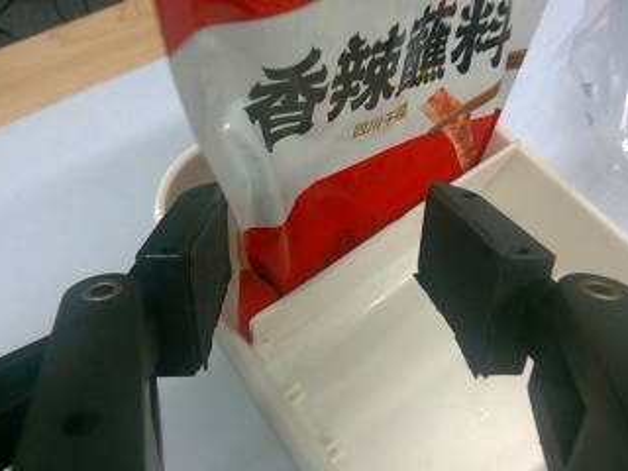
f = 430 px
1. Please determine whether the spot @ (346, 128) is closer to the camera than the tray @ (434, 393).
Yes.
2. Roughly how far is the tray @ (434, 393) from the spot @ (346, 128) in the actual scene? I need it in cm.
11.6 cm.
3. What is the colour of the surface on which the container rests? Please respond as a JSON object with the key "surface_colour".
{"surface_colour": "white"}
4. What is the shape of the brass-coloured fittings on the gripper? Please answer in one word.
Round
5. Could you figure out which of the surface at (175, 97) and the surface at (369, 407) is farther away?
The surface at (175, 97).
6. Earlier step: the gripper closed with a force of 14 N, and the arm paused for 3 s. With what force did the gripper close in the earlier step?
The gripper closed with a force of 14 N.
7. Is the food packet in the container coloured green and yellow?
No, the packet is red and white.
